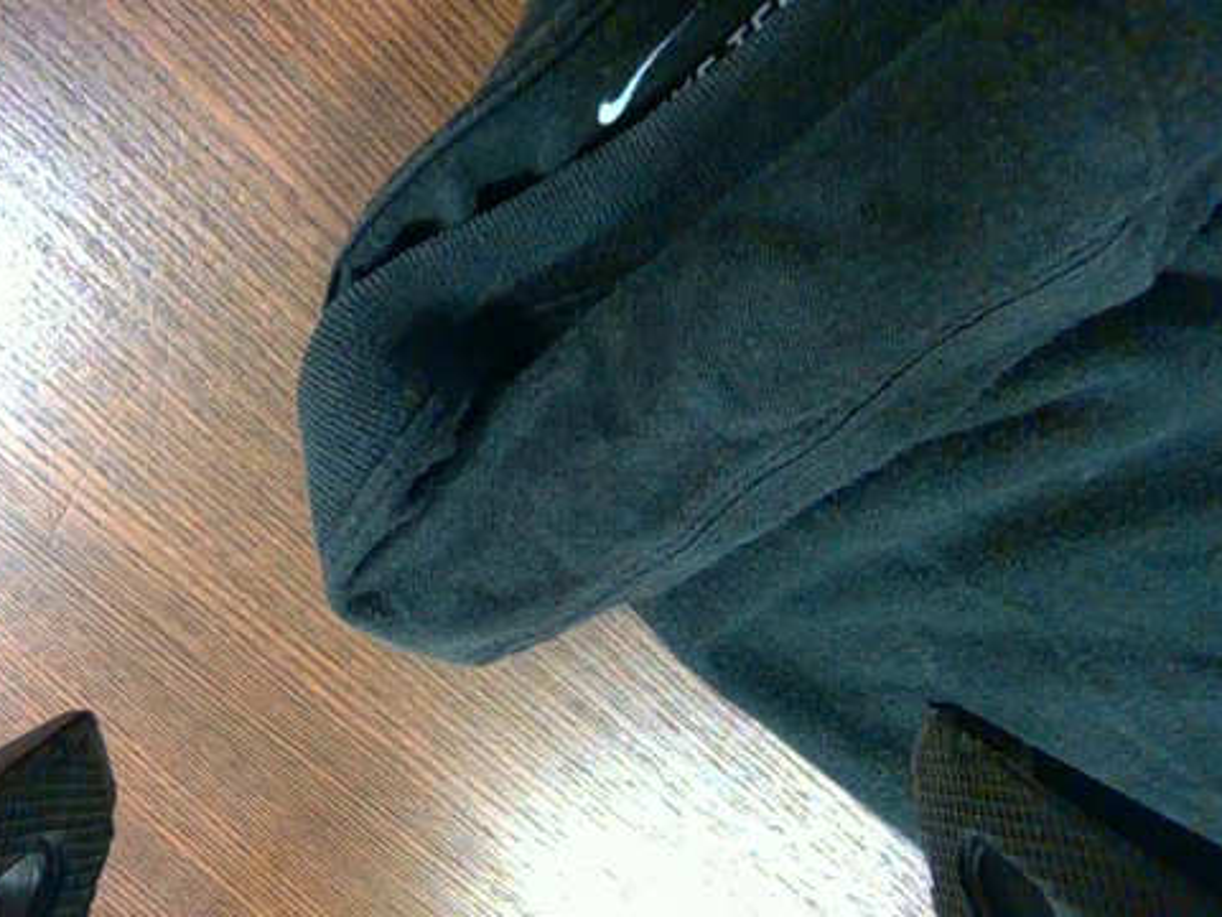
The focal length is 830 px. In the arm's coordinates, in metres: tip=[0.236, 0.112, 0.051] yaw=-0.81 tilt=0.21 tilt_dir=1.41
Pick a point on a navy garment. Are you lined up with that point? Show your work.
Navy garment: at (838, 380)
Going straight down, the gripper lands at: (551, 573)
Error right in the image ≈ 0.044 m
Error up in the image ≈ 0.036 m
Image right, in the arm's axes = (cos(yaw), sin(yaw)) = (cos(-0.81), sin(-0.81)) = (0.689, -0.724)
Image up, in the arm's axes = (-sin(yaw), cos(yaw)) = (0.724, 0.689)
Move = error right * image right + error up * image up = 0.044 * (0.689, -0.724) + 0.036 * (0.724, 0.689) = (0.056, -0.007) m
Target = tip + move = (0.236, 0.112) + (0.056, -0.007) = (0.292, 0.105) m
Distance to move = sqrt(0.056^2 + (-0.007)^2) = 0.056 m
Lined up (within 0.02 m)? 0.056 >= 0.02, so no
